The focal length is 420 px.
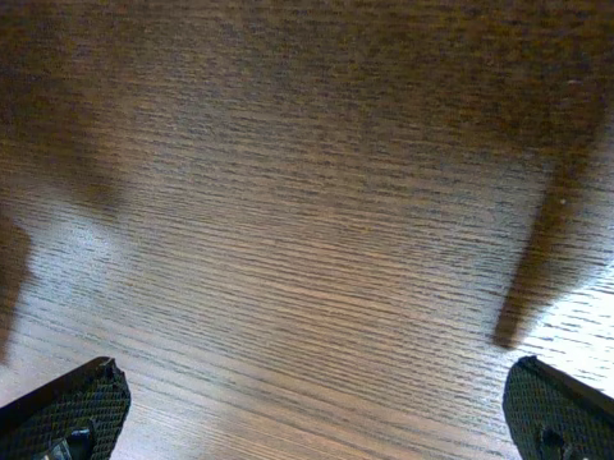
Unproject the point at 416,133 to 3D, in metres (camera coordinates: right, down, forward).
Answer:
(0.022, -0.019, 0.082)

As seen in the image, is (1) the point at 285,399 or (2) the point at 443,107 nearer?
(2) the point at 443,107

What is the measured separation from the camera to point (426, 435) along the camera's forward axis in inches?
5.04

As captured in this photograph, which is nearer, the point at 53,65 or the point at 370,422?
the point at 53,65

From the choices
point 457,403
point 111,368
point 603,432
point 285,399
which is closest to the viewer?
point 603,432

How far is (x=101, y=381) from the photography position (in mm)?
88

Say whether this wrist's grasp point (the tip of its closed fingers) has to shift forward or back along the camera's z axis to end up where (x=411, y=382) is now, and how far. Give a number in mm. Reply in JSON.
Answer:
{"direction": "forward", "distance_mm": 23}

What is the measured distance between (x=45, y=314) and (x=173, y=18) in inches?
5.43

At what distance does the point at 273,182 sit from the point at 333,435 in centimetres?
9.6

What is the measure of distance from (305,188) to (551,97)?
0.052 metres

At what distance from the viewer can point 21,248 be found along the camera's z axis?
0.493 feet

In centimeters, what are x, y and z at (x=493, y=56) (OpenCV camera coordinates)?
(3.2, -3.0, 7.1)

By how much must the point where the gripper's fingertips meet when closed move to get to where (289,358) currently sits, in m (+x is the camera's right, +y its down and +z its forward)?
(-0.007, 0.006, 0.036)

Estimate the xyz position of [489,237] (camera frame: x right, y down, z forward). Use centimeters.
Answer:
(3.9, 0.2, 8.8)

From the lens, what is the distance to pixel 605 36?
0.064 m

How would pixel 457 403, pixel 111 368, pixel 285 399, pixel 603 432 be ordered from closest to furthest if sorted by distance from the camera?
pixel 603 432
pixel 111 368
pixel 457 403
pixel 285 399

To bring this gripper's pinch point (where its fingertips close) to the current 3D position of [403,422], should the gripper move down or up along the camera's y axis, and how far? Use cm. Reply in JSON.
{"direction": "down", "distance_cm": 2.6}

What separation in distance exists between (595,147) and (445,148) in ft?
0.084

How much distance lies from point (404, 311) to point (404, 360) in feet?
0.060

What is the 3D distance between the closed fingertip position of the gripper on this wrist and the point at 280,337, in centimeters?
3.4

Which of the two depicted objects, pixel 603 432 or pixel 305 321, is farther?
pixel 305 321

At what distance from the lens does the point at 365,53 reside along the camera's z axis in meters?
0.078

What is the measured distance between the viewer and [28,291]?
0.164 meters

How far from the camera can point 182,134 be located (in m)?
0.101

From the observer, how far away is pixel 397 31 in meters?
0.074

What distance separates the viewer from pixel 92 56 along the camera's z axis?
99mm

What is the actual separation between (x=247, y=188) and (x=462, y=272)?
0.055 m
